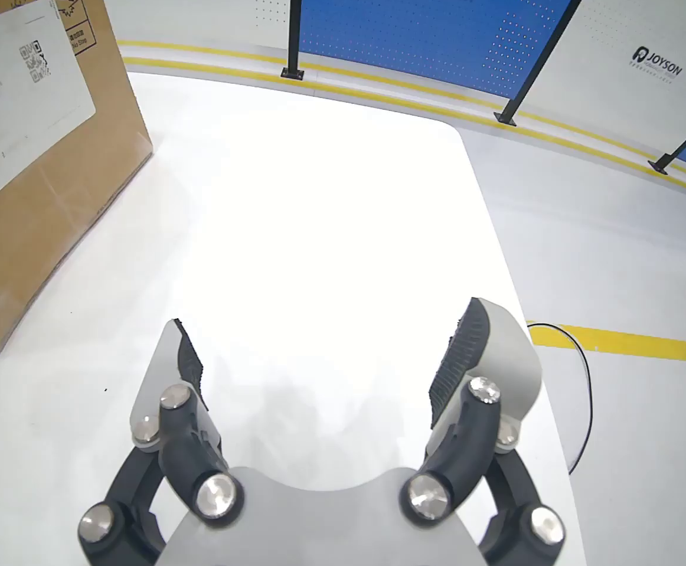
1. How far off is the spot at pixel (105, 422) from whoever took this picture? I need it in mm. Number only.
160
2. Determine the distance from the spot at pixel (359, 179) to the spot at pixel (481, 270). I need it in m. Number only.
0.161
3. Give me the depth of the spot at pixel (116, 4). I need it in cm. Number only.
154.6
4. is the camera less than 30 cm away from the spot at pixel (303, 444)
Yes
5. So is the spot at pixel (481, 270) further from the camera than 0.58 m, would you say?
No
